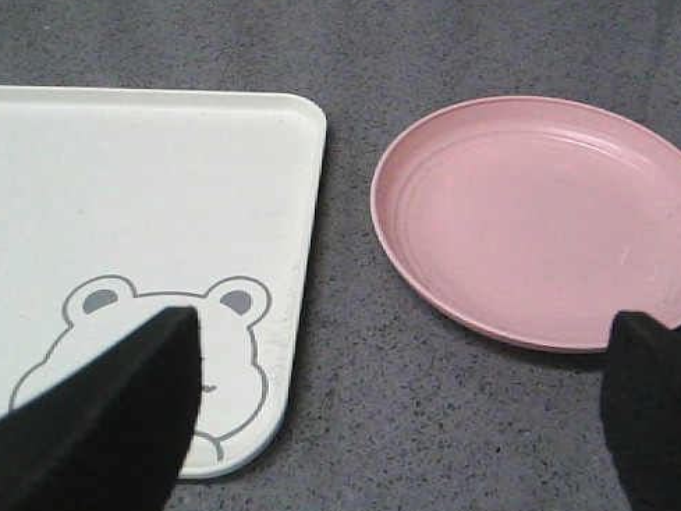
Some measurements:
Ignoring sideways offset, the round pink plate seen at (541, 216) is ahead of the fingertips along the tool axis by 27.8 cm.
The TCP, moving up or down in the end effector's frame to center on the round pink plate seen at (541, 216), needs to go 9.3 cm down.
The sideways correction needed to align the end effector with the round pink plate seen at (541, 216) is 8.2 cm right.
